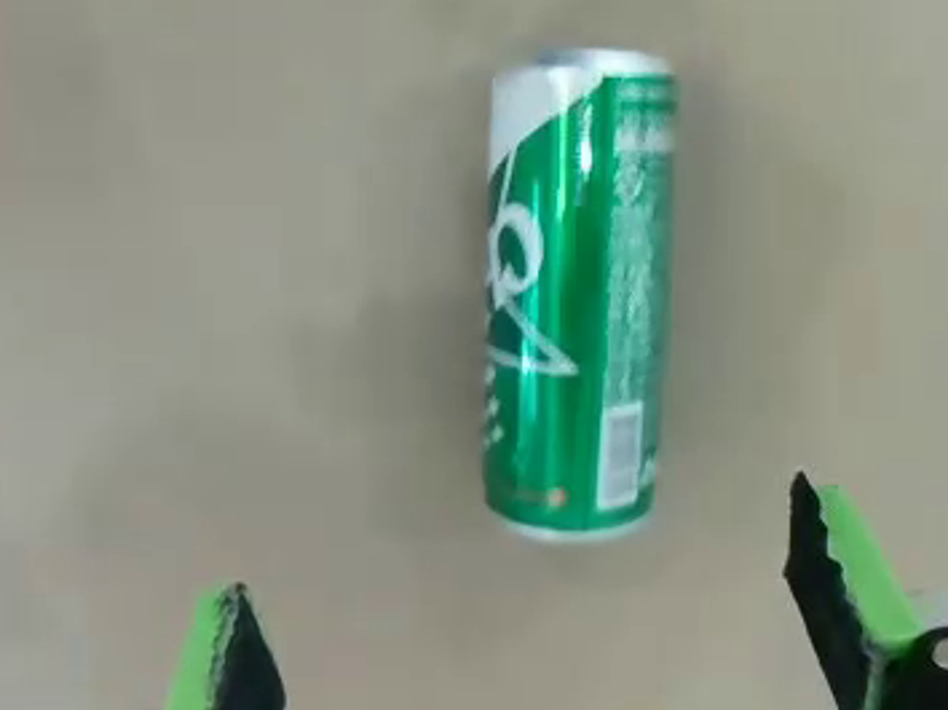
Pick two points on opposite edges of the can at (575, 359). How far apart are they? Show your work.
Physical size ~ 12.0 cm
Endpoints: (571, 537), (584, 53)
Apparent size = sqrt((584 - 571)**2 + (537 - 53)**2) = 484 px
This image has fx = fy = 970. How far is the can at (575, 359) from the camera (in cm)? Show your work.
Distance from the camera = focal length * physical size / apparent size = 970 * 12.0 / 484 = 24.0 cm
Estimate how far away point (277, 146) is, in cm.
25.4
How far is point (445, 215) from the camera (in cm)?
26.3
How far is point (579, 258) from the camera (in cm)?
22.3
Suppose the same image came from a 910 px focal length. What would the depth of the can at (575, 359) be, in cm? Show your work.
Distance from the camera = focal length * physical size / apparent size = 910 * 12.0 / 484 = 22.6 cm
